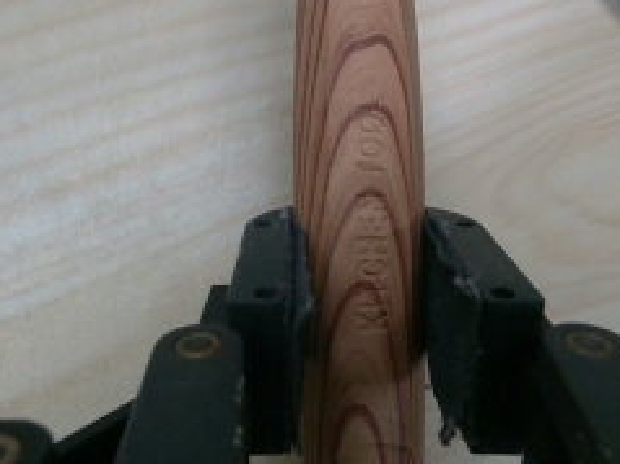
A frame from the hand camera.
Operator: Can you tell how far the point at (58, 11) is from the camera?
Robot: 13.2cm.
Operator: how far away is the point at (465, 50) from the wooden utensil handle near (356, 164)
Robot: 7.0cm.
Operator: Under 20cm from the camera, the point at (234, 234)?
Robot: Yes.
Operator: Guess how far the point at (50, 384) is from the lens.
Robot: 12.1cm.
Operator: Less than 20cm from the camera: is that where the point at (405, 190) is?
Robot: Yes.
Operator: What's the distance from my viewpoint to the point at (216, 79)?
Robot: 13.4cm.
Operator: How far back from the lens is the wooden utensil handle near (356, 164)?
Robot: 9.3cm.
